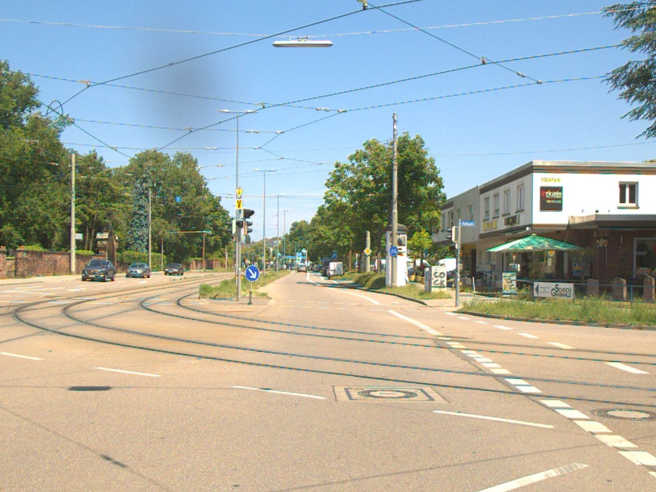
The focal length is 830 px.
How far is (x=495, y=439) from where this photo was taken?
7008 millimetres

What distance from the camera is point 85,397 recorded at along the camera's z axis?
887cm

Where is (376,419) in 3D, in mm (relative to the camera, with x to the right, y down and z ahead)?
(465, 1573, 7883)

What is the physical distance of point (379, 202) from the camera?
61.1 meters

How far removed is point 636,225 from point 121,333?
31716mm

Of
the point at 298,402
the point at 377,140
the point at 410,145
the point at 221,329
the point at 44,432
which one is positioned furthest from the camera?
the point at 377,140

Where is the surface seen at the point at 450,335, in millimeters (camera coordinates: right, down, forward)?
(2741, 1909, 18561)

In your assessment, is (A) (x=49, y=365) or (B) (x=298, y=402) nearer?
(B) (x=298, y=402)

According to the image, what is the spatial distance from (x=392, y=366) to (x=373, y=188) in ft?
160

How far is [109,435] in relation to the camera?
6.76 meters

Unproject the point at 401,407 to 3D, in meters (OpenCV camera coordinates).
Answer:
(0.76, 1.59, 8.57)

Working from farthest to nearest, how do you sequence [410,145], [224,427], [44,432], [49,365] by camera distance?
1. [410,145]
2. [49,365]
3. [224,427]
4. [44,432]

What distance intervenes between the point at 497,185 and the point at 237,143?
17121mm

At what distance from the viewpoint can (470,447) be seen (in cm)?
669

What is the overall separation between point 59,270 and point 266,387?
218 feet

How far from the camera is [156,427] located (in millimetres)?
7168

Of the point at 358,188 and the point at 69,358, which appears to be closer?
the point at 69,358

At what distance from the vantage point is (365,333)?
1875 centimetres

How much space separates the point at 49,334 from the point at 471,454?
42.1 ft

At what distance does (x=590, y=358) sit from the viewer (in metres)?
14.0

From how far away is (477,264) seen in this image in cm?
6885

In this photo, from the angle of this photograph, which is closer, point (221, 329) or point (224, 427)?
point (224, 427)

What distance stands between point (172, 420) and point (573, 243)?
40.8 metres
